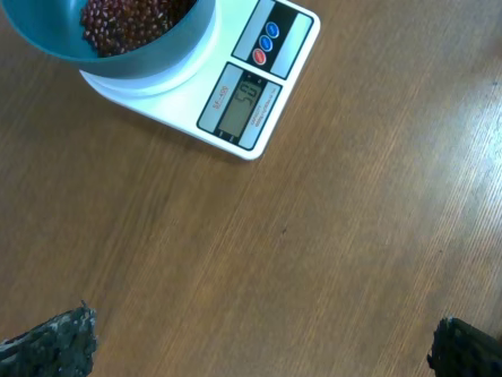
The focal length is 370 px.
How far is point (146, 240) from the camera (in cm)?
33.5
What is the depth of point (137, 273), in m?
0.331
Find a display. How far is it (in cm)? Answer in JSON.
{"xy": [240, 109], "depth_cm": 33.0}
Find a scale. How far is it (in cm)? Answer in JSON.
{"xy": [217, 96], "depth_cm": 33.0}
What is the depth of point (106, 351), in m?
0.321
